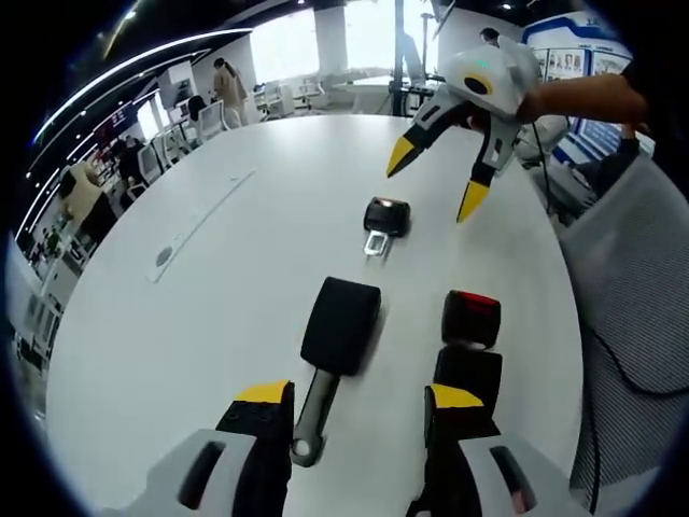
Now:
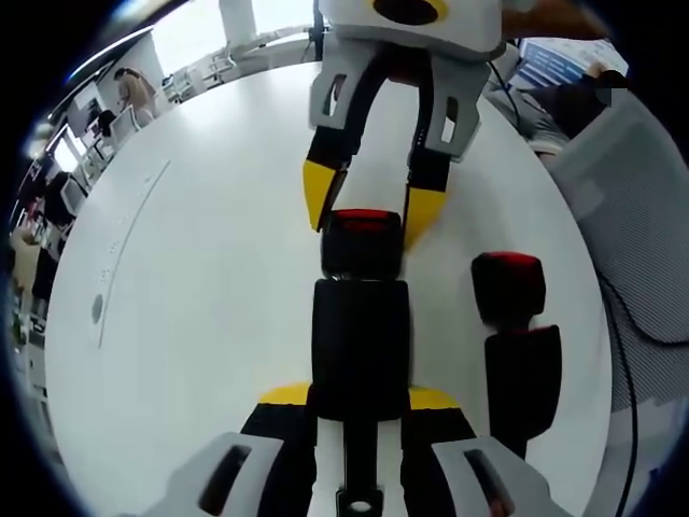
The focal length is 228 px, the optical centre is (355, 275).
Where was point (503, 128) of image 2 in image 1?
[531, 202]
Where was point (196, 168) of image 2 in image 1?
[278, 182]
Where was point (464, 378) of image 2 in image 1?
[414, 375]
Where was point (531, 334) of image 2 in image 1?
[475, 353]
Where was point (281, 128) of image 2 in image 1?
[348, 171]
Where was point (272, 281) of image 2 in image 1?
[309, 272]
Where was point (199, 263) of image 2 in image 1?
[264, 247]
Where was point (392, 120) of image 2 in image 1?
[433, 183]
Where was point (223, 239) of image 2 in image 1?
[286, 238]
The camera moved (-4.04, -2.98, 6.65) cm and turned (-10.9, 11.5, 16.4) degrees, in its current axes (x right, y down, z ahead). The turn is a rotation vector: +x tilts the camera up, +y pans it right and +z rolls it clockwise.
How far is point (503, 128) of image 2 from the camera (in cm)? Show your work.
Same point in image 1: (531, 202)
Lens distortion: too large to triangulate
Depth: about 24.6 cm
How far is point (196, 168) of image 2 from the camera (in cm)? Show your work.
Same point in image 1: (278, 182)
Lens distortion: too large to triangulate
Depth: about 21.4 cm
